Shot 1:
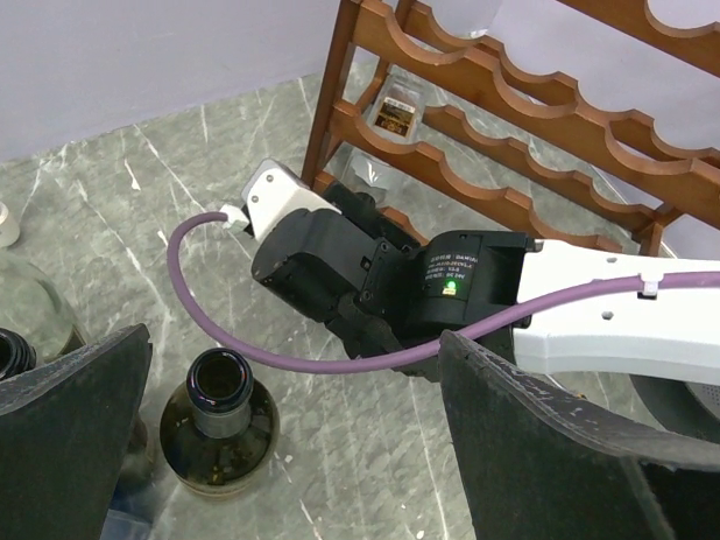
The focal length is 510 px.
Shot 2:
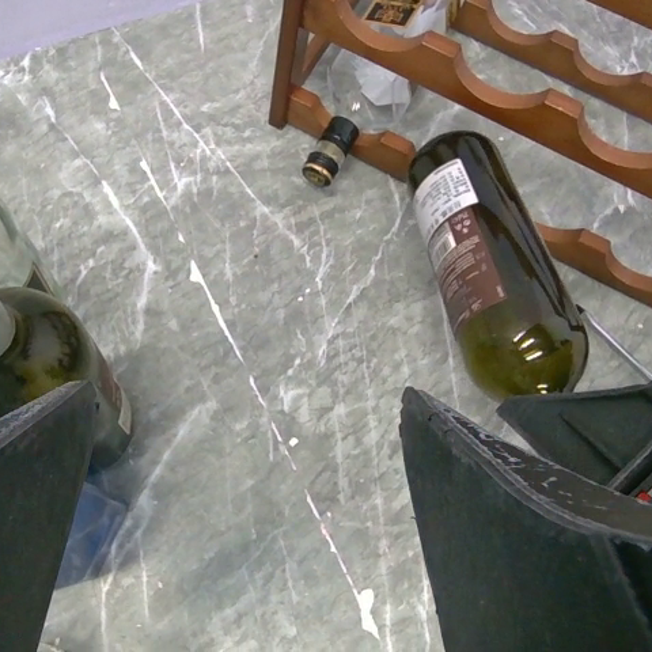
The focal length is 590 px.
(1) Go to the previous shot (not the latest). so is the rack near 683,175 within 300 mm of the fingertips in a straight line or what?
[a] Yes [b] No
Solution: [b]
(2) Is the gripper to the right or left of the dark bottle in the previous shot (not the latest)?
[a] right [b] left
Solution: [a]
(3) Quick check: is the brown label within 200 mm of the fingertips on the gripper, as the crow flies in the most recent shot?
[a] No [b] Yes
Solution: [a]
